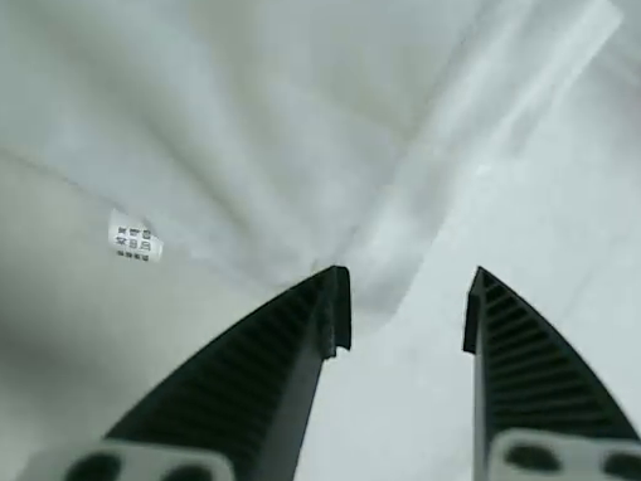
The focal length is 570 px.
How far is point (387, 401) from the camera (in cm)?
20.4
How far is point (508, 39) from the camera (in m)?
0.160
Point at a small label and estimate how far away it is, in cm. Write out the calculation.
Location: (132, 242)
Edge pixels: (108, 227), (161, 255)
Size in the image = sqrt((161 - 108)^2 + (255 - 227)^2) = 60 px
True size ≈ 1.8 cm
Distance from the camera = focal length * true size / size in the image = 570 * 1.8 / 60 = 17.1 cm
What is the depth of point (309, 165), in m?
0.173
